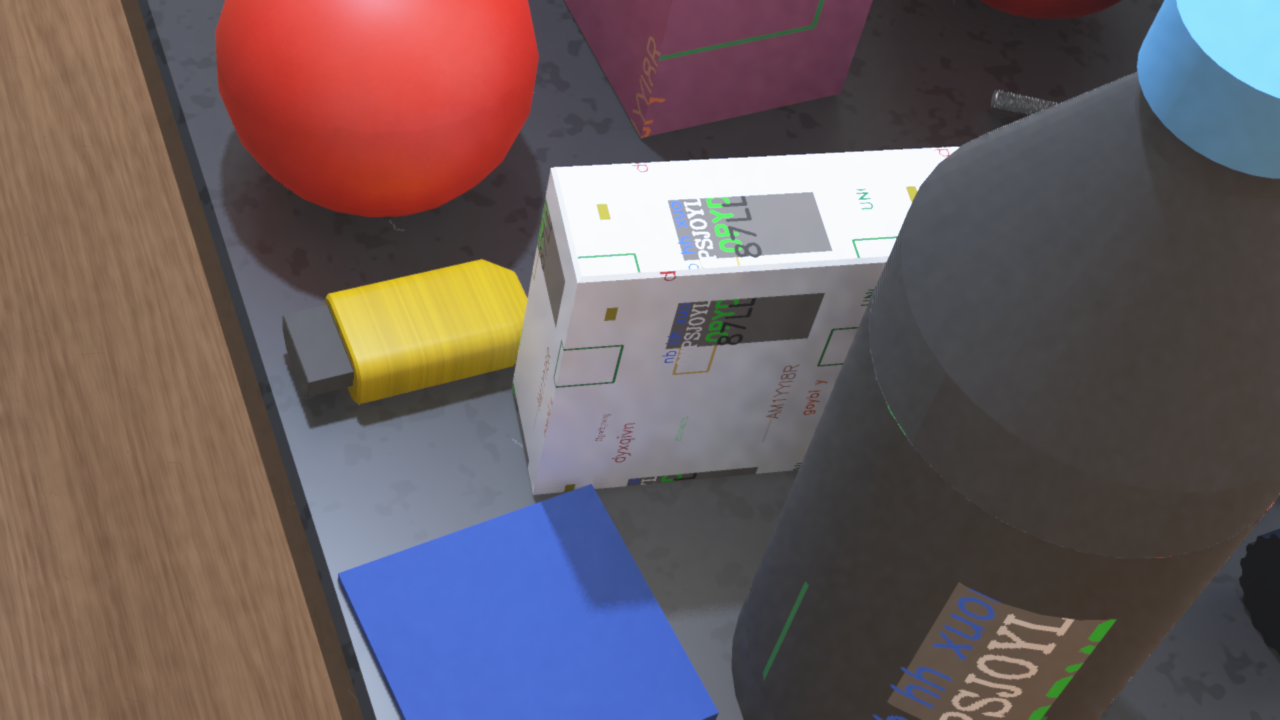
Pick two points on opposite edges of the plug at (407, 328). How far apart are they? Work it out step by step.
Actual size ≈ 2.4 cm
Edges: (396, 279), (421, 388)
Size in pixels = √((421 - 396)² + (388 - 279)²) = 112 px
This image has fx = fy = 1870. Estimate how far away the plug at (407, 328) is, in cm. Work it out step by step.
Distance = focal length · actual size / size in pixels = 1870 · 2.4 / 112 = 40.1 cm
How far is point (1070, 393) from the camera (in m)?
0.255
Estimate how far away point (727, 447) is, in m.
0.392
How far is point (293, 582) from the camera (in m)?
1.164
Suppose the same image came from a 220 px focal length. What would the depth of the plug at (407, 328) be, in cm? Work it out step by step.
Distance = focal length · actual size / size in pixels = 220 · 2.4 / 112 = 4.7 cm
